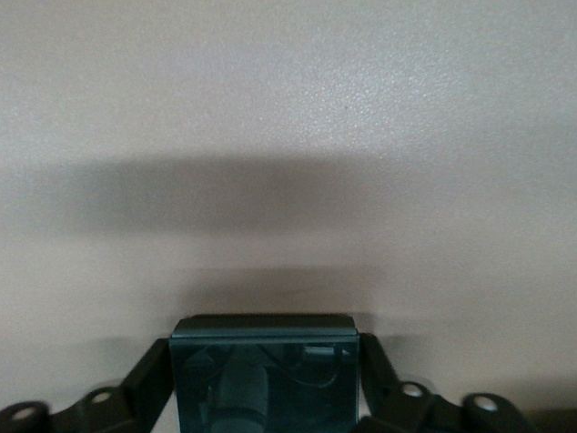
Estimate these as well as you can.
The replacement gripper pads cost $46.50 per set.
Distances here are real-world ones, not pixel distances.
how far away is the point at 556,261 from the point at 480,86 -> 7.5 centimetres
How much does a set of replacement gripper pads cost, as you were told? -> $46.50
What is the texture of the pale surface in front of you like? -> It looks finely speckled or grainy, with a slight sheen.
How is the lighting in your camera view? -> It's fairly dim and uneven, with a soft bright patch towards the upper right.
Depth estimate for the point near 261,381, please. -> 13.2 centimetres
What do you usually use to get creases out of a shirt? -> An iron
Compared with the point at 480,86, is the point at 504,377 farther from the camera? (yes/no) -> Yes
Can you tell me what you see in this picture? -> I see a plain, pale surface with soft shadows across it, and at the bottom a dark, glossy block between black jointed parts that look like my gripper.
